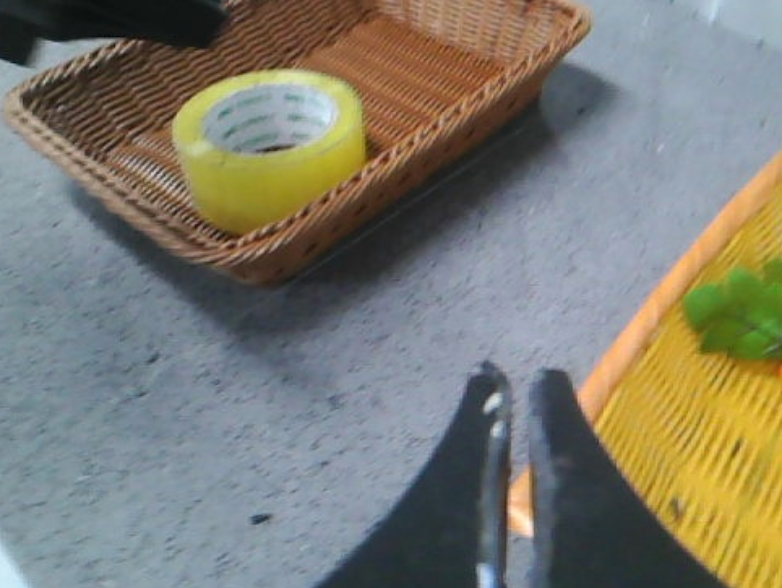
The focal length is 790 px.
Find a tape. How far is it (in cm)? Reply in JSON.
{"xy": [266, 140], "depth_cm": 51.8}
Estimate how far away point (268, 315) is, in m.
0.445
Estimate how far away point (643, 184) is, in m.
0.538
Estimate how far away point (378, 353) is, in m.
0.426
